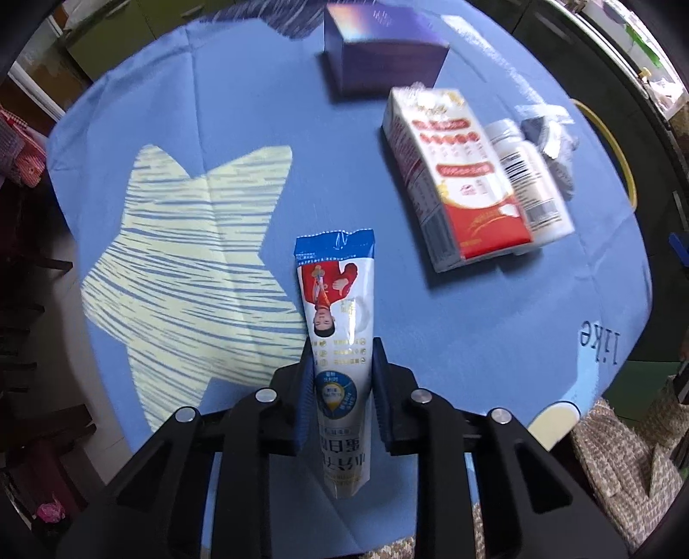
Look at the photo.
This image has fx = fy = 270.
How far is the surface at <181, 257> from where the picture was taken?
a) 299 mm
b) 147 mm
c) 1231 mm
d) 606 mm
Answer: b)
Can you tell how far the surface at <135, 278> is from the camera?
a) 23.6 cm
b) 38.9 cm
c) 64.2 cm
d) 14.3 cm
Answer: d)
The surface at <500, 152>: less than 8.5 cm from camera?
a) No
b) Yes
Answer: a)
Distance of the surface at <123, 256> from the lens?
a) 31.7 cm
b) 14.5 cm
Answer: b)
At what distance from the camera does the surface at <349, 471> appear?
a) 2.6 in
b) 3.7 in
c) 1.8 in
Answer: b)
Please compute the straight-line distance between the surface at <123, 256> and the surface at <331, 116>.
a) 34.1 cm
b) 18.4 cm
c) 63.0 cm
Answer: b)
